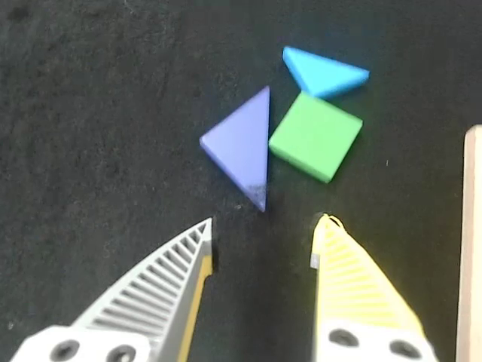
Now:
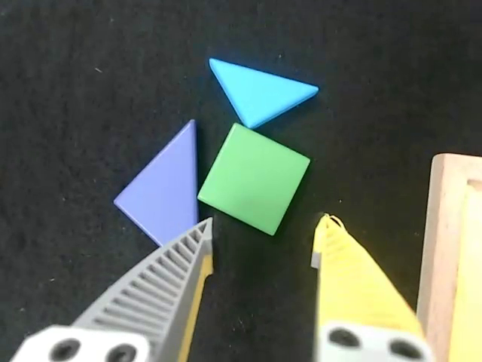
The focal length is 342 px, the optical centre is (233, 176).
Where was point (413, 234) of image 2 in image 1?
[451, 195]
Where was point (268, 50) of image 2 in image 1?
[327, 50]
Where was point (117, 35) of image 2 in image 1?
[213, 33]
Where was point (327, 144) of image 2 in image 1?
[375, 118]
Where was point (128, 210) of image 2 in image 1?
[211, 147]
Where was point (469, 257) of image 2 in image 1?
out of view
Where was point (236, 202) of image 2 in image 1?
[300, 147]
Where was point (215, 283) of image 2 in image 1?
[275, 220]
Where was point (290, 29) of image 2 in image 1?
[344, 38]
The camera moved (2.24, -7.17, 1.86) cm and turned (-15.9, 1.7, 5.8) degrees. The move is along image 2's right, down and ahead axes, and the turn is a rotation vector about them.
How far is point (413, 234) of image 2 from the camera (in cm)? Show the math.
Match in image 1: (451, 195)
Lens distortion: small
With the camera's turn undone = (451, 195) rotated by (15.9, -1.7, -5.8) degrees = (440, 77)
Shift in y = 77 - 234 = -157 px
Pixels from centre = 77 - 176 = -99 px
Depth = (focal length × move down - pixels from centre × move ahead) / shift = (342 × (-7.17) - (-99) × 1.86) / (-157) = (-2452.14 - (-184.14)) / (-157) = -2268 / (-157) = 14.4 cm
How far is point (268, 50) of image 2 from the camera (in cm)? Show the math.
Match in image 1: (327, 50)
Lens distortion: small
With the camera's turn undone = (327, 50) rotated by (15.9, -1.7, -5.8) degrees = (310, -82)
Shift in y = -82 - 50 = -132 px
Pixels from centre = -82 - 176 = -258 px
Depth = (focal length × move down - pixels from centre × move ahead) / shift = (342 × (-7.17) - (-258) × 1.86) / (-132) = (-2452.14 - (-479.88)) / (-132) = -1972.26 / (-132) = 14.9 cm
